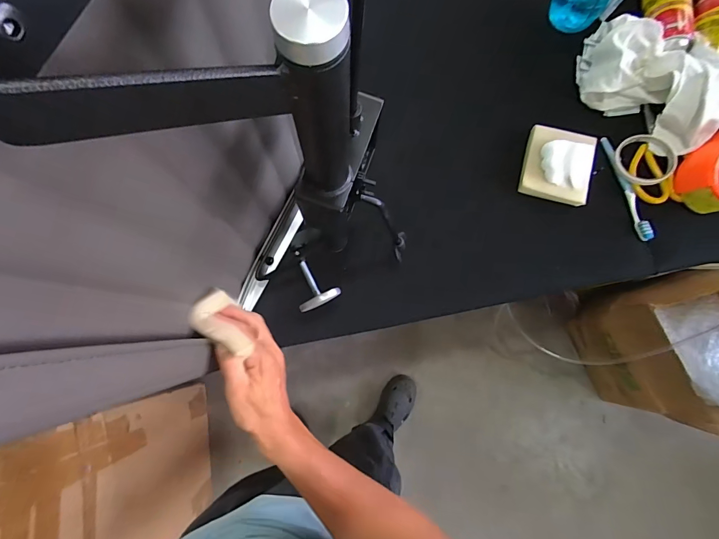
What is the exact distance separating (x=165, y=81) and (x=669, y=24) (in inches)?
32.38

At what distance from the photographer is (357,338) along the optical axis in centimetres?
134.2

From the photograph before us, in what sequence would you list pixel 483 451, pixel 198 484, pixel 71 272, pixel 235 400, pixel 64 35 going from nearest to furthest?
pixel 64 35
pixel 71 272
pixel 235 400
pixel 198 484
pixel 483 451

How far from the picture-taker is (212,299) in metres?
0.42

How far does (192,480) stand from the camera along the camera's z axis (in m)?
1.08

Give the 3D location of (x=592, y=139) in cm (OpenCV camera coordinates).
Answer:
(38.2, -21.5, 63.0)

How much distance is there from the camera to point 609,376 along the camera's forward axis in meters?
1.19

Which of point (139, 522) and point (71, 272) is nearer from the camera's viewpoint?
point (71, 272)

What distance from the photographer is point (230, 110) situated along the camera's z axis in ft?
0.57

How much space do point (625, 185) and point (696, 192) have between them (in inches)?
3.62

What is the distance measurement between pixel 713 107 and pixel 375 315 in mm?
601

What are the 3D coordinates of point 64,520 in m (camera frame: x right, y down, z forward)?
(-0.512, 0.435, 0.638)

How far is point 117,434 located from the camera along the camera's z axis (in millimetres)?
806

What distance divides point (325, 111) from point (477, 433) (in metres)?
1.29

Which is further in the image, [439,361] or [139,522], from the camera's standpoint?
[439,361]

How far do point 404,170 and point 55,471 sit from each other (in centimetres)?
87.1

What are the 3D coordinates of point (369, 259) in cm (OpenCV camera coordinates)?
(1.5, -1.7, 61.9)

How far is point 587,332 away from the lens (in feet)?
3.91

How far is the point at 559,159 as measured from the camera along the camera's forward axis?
0.61m

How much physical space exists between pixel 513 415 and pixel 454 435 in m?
0.21

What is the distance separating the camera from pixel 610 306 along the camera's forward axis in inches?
43.27

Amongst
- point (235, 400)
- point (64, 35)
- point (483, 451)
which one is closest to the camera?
point (64, 35)

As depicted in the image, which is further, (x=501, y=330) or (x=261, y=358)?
(x=501, y=330)
